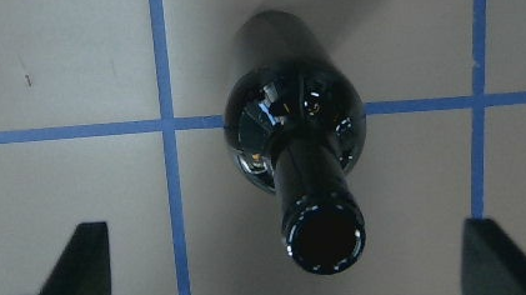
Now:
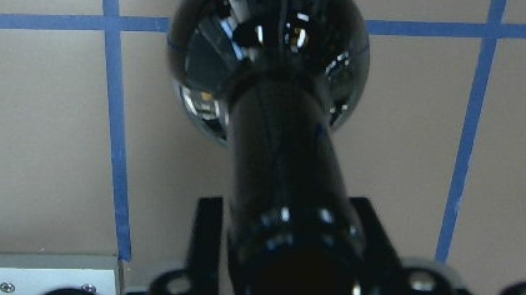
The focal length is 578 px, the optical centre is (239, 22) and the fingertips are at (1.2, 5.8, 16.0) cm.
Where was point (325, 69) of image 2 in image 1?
[334, 129]
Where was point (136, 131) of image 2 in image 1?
[193, 219]
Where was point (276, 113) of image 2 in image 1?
[300, 149]
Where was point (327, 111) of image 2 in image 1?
[338, 158]
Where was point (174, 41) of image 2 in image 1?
[228, 123]
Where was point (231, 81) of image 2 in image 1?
[270, 141]
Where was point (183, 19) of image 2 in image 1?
[233, 106]
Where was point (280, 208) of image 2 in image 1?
[307, 195]
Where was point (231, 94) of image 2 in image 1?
[271, 150]
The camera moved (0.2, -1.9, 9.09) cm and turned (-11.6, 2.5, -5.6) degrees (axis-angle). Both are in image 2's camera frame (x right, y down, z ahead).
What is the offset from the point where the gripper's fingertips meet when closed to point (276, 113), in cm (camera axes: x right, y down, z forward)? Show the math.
Match in image 1: (300, 149)
Lens distortion: small
Without the rotation = (300, 149) rotated by (11.6, -2.5, 5.6) degrees = (267, 34)
Disparity in y = 34 − 113 = -79 px
Pixels from centre = 34 − 22 = 12 px
Depth = (focal length × move down − pixels from centre × move ahead) ÷ disparity = (578 × (-1.9) − 12 × 9.09) ÷ (-79) = (-1098.2 − 109.08) ÷ (-79) = -1207.28 ÷ (-79) = 15.3 cm
Right of the camera = (x − centre x) × depth ÷ focal length = (276 − 239) × 15.3 ÷ 578 = 1.0 cm
Down from the camera = (y − centre y) × depth ÷ focal length = (113 − 22) × 15.3 ÷ 578 = 2.4 cm
From the fingertips = (right, down, depth) − fingertips = (1.0, 2.4, 15.3) − (1.2, 5.8, 16.0) = (-0.2, -3.4, -0.7) cm
If I closed now, would that point be between the fingertips? no
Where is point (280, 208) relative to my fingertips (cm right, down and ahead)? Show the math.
Match in image 1: (307, 195)
Lens distortion: small
Without the rotation = (307, 195) rotated by (11.6, -2.5, 5.6) degrees = (268, 77)
Disparity in y = 77 − 208 = -131 px
Pixels from centre = 77 − 22 = 55 px
Depth = (focal length × move down − pixels from centre × move ahead) ÷ disparity = (578 × (-1.9) − 55 × 9.09) ÷ (-131) = (-1098.2 − 499.95) ÷ (-131) = -1598.15 ÷ (-131) = 12.2 cm
Right of the camera = (x − centre x) × depth ÷ focal length = (280 − 239) × 12.2 ÷ 578 = 0.9 cm
Down from the camera = (y − centre y) × depth ÷ focal length = (208 − 22) × 12.2 ÷ 578 = 3.9 cm
From the fingertips = (right, down, depth) − fingertips = (0.9, 3.9, 12.2) − (1.2, 5.8, 16.0) = (-0.3, -1.9, -3.8) cm
If I closed now, would that point be between the fingertips? no
